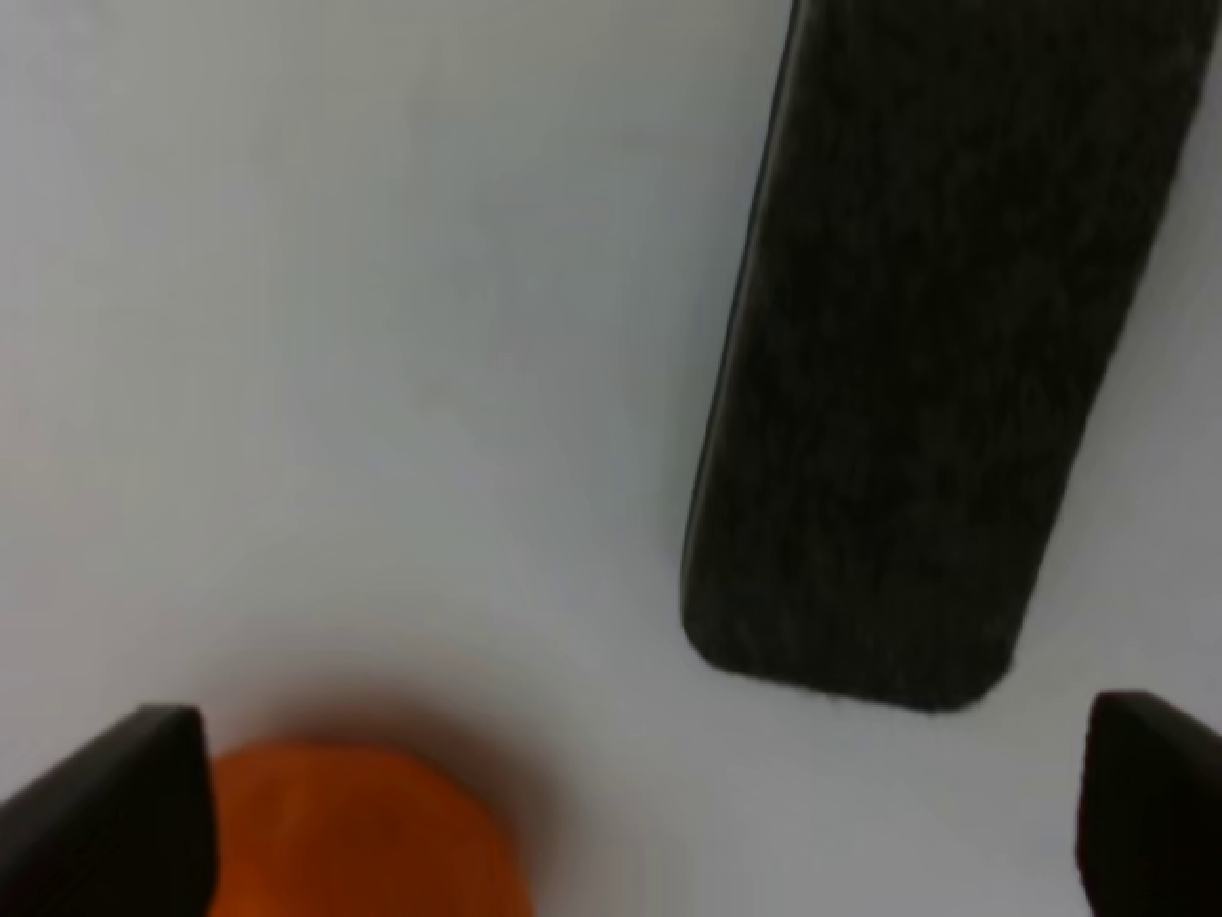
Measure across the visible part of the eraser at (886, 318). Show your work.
Actual size ≈ 5.4 cm
Opposite edges: (736, 288), (1108, 364)
Size in pixels = sqrt((1108 - 736)^2 + (364 - 288)^2) = 380 px
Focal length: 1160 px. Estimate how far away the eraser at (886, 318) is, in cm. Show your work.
Depth = focal length * actual size / size in pixels = 1160 * 5.4 / 380 = 16.5 cm
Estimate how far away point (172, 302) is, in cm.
18.5
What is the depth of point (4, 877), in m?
0.085
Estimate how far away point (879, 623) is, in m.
0.187
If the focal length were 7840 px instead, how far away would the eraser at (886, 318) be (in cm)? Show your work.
Depth = focal length * actual size / size in pixels = 7840 * 5.4 / 380 = 111.4 cm
